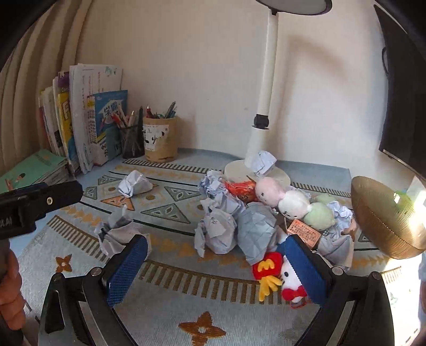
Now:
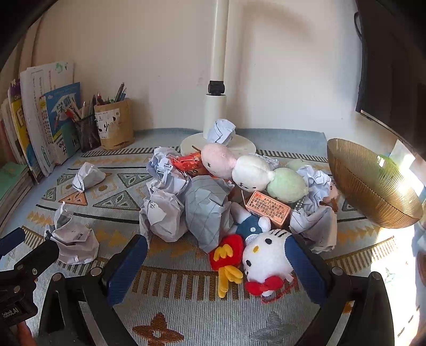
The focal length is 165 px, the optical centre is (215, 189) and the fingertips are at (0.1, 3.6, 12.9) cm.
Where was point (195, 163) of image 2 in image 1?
[248, 190]
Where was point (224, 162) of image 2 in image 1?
[275, 193]
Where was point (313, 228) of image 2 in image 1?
[335, 251]
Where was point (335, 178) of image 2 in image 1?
[355, 212]
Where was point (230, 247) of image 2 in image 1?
[272, 261]
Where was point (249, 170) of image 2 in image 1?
[295, 202]
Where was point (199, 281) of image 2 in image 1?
[242, 288]
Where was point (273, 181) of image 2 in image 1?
[310, 213]
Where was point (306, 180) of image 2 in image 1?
[333, 213]
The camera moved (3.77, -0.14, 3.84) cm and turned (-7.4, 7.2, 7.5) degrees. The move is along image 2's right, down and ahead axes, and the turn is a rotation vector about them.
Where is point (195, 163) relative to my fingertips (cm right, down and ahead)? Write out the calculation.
Same point in image 1: (248, 190)
Lens distortion: small
Corrected for the turn = (248, 190) rotated by (7.4, -7.2, -7.5) degrees = (226, 166)
Disparity in x = 226 − 195 = 31 px
Pixels from centre = 226 − 215 = 11 px
Depth = (focal length × move right − pixels from centre × move ahead) / disparity = (165 × 3.77 − 11 × 3.84) / 31 = (622.05 − 42.24) / 31 = 579.81 / 31 = 18.7 cm
Right of the camera = (x − centre x) × depth / focal length = (195 − 215) × 18.7 / 165 = -2.3 cm
Down from the camera = (y − centre y) × depth / focal length = (163 − 189) × 18.7 / 165 = -2.9 cm
Offset = (right, down, depth) − fingertips = (-2.3, -2.9, 18.7) − (0.1, 3.6, 12.9) = (-2.4, -6.5, 5.8) cm
Would closing now pinch that exact spot? no
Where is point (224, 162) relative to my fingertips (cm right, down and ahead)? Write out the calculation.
Same point in image 1: (275, 193)
Lens distortion: too large to triangulate
Estimated depth ≈ 15.3 cm
Right of the camera = (x − centre x) × depth / focal length = (224 − 215) × 15.3 / 165 = 0.8 cm
Down from the camera = (y − centre y) × depth / focal length = (162 − 189) × 15.3 / 165 = -2.5 cm
Offset = (right, down, depth) − fingertips = (0.8, -2.5, 15.3) − (0.1, 3.6, 12.9) = (0.7, -6.1, 2.4) cm
Would closing now pinch that exact spot? no
